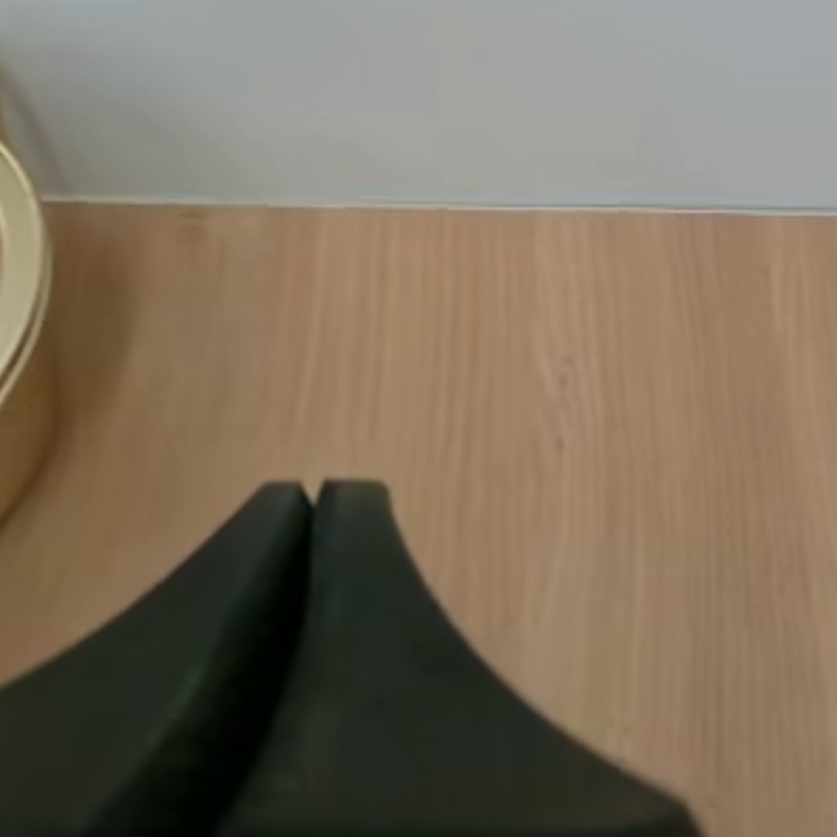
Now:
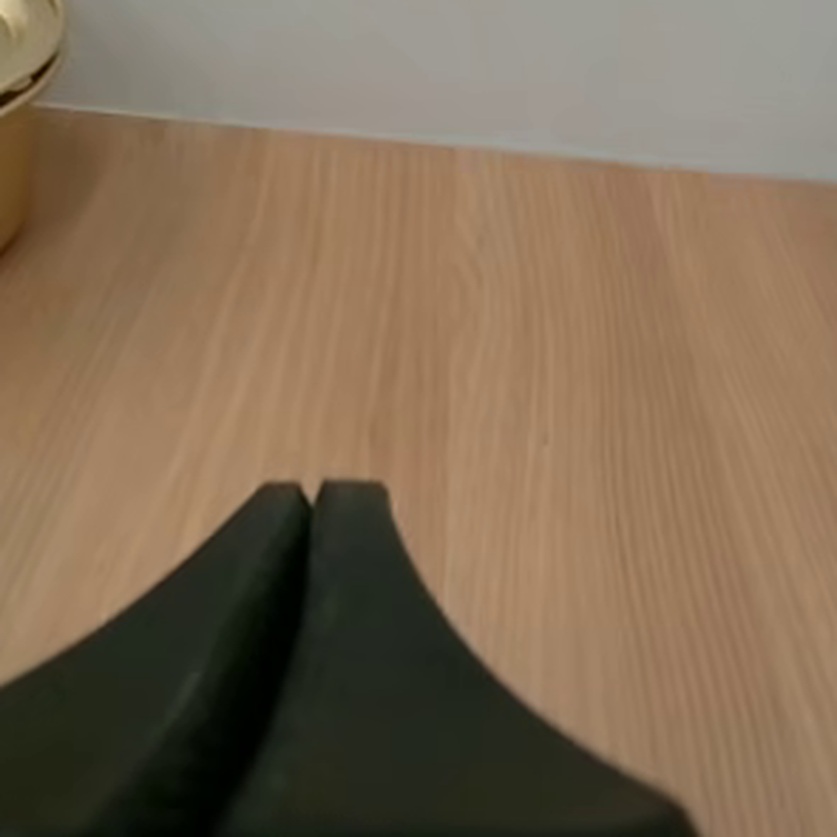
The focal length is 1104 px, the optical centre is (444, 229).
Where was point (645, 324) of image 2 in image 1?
[752, 510]
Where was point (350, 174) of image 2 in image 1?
[411, 277]
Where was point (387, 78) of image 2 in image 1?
[443, 150]
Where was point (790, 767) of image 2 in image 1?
out of view
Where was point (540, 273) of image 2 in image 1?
[630, 432]
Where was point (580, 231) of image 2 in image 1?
[679, 347]
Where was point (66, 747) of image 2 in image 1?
on the gripper
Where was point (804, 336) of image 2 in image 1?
out of view
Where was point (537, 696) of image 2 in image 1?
out of view
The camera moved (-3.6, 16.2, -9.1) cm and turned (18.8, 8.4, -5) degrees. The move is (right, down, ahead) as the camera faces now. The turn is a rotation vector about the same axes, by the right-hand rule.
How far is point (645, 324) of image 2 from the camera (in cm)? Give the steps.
Same point in image 1: (752, 510)
Lens distortion: small
With the camera's turn undone = (752, 510) rotated by (-18.8, -8.4, 5) degrees = (571, 955)
Disparity in y = 955 − 324 = 631 px
Pixels from centre = 955 − 229 = 726 px
Depth = (focal length × move down − pixels from centre × move ahead) ÷ disparity = (1104 × 16.2 − 726 × (-9.1)) ÷ 631 = (17884.8 − (-6606.6)) ÷ 631 = 24491.4 ÷ 631 = 38.8 cm
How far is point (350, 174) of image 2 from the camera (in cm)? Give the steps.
Same point in image 1: (411, 277)
Lens distortion: small
With the camera's turn undone = (411, 277) rotated by (-18.8, -8.4, 5) degrees = (216, 652)
Disparity in y = 652 − 174 = 478 px
Pixels from centre = 652 − 229 = 423 px
Depth = (focal length × move down − pixels from centre × move ahead) ÷ disparity = (1104 × 16.2 − 423 × (-9.1)) ÷ 478 = (17884.8 − (-3849.3)) ÷ 478 = 21734.1 ÷ 478 = 45.5 cm
